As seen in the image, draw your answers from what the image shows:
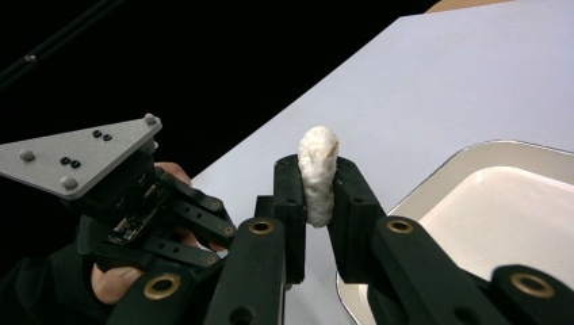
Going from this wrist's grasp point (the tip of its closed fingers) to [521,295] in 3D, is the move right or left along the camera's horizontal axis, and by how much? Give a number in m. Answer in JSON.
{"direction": "right", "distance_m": 0.033}

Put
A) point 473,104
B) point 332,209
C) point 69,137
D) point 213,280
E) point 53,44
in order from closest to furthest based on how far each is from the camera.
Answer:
1. point 213,280
2. point 332,209
3. point 69,137
4. point 473,104
5. point 53,44

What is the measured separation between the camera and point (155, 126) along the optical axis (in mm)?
166

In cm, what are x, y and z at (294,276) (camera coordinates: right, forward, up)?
(0.2, 8.4, -3.3)

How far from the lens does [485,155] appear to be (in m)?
0.197

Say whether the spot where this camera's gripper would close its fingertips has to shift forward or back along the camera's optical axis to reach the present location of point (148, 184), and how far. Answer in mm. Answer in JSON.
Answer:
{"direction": "forward", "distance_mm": 67}

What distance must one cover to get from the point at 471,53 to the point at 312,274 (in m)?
0.294

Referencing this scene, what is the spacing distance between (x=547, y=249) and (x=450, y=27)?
345mm

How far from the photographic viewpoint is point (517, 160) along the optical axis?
0.604ft

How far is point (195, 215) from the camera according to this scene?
19.5cm

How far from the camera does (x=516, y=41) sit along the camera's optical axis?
0.967 feet

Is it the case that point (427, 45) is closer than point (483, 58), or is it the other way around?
point (483, 58)

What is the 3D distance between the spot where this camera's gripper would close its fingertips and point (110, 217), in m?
0.117

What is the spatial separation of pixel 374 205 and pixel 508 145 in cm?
16.5

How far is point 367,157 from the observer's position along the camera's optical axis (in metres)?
0.293

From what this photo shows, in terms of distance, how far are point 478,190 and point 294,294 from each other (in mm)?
150

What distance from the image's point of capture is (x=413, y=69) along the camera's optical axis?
1.214ft

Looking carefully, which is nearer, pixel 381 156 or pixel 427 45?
pixel 381 156

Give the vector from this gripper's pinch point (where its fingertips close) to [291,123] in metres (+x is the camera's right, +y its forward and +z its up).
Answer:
(-0.001, 0.339, 0.065)

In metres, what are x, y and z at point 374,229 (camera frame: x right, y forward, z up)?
(0.022, 0.073, -0.017)

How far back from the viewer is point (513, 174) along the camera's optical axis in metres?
0.189

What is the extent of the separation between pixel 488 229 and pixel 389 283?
0.146 metres

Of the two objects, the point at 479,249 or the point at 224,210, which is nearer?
the point at 479,249

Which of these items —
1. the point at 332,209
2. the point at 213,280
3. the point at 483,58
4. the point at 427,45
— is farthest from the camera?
the point at 427,45

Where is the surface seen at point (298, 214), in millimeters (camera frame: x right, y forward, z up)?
(3, 78, -14)

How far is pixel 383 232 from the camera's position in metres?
0.069

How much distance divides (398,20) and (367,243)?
55.7cm
